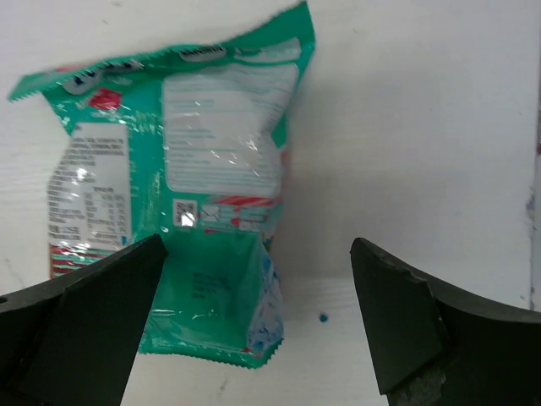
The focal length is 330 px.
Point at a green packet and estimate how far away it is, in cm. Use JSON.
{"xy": [175, 154], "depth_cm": 14.6}
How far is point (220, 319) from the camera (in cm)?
14.5
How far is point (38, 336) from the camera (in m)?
0.07
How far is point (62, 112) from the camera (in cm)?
15.3
